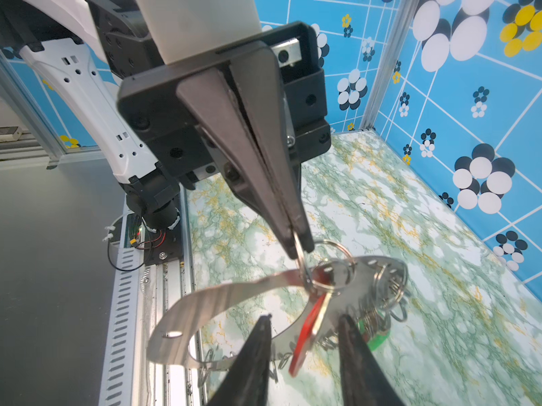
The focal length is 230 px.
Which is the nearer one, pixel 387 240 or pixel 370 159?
pixel 387 240

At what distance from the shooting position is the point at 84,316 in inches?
17.48

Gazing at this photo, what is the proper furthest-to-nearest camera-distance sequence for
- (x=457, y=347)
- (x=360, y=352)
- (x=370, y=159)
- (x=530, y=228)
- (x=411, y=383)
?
(x=370, y=159), (x=530, y=228), (x=457, y=347), (x=411, y=383), (x=360, y=352)

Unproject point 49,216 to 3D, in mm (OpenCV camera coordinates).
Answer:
(-465, 25, 566)

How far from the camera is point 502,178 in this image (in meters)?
0.505

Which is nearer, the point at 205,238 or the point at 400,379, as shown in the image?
the point at 400,379

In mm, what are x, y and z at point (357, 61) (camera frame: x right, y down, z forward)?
(302, -461, 741)

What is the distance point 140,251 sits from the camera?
519 mm

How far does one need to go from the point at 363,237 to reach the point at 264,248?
0.821 feet

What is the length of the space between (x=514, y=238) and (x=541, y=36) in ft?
1.433

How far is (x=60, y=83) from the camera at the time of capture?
0.344m

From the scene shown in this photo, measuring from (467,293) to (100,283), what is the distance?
0.761m

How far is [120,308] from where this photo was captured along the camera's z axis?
451 mm

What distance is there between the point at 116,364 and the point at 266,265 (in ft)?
0.902

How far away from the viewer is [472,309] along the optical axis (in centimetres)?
44.4

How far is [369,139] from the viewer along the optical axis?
0.831m

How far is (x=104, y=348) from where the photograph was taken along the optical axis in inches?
16.32
